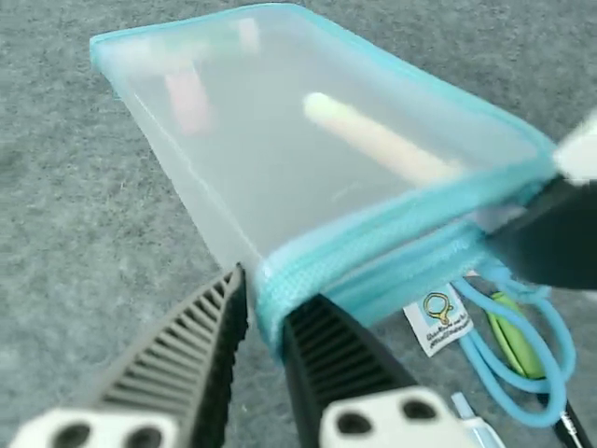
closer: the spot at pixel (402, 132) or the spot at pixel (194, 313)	the spot at pixel (194, 313)
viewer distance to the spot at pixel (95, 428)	6.9 centimeters
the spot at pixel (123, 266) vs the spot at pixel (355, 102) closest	the spot at pixel (123, 266)
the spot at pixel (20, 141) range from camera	19.1 centimeters
